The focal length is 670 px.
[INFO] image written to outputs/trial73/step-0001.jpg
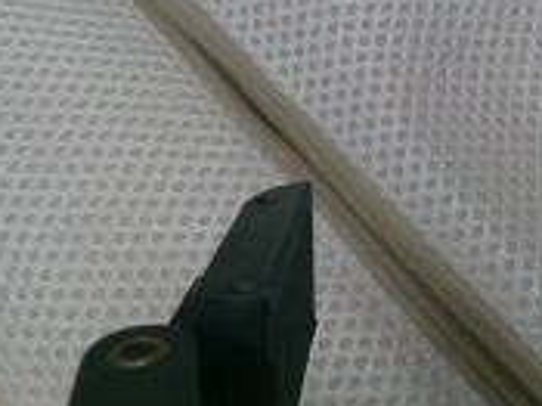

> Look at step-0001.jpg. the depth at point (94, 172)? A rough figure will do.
18 centimetres
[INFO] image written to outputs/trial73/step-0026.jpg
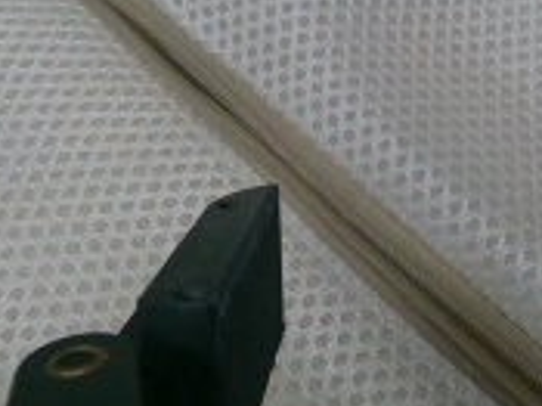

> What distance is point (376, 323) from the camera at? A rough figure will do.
15 centimetres
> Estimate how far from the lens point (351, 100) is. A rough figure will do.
16 centimetres
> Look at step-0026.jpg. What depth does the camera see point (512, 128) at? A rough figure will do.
15 centimetres
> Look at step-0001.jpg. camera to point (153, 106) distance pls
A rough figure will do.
18 centimetres
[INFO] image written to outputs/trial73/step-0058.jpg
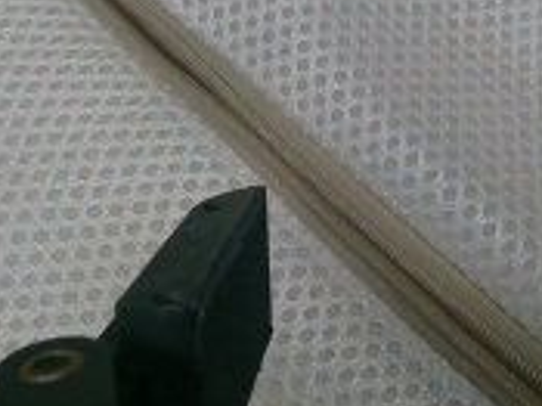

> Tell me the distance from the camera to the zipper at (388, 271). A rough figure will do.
14 centimetres
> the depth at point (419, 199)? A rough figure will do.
14 centimetres
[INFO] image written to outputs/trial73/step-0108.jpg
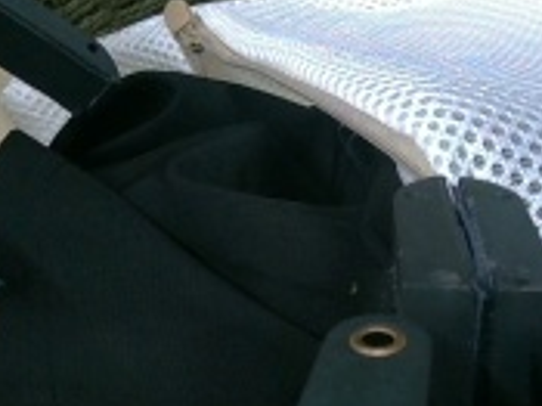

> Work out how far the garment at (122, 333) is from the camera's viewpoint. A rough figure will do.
20 centimetres
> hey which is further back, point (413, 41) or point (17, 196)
point (413, 41)
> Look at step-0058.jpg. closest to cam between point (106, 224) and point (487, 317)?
point (487, 317)
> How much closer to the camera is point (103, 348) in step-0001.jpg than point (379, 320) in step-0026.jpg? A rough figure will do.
7 centimetres
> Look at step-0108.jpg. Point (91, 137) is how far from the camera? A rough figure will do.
22 centimetres
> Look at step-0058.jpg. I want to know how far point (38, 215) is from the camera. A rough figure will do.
16 centimetres
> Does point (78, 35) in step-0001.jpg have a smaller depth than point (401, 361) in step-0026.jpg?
no
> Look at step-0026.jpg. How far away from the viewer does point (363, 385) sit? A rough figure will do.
14 centimetres
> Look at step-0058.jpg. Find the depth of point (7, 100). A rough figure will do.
16 centimetres
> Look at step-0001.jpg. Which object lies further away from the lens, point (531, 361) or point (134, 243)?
point (134, 243)
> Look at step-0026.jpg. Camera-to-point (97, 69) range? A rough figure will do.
18 centimetres
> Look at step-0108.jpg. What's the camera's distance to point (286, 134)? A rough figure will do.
21 centimetres
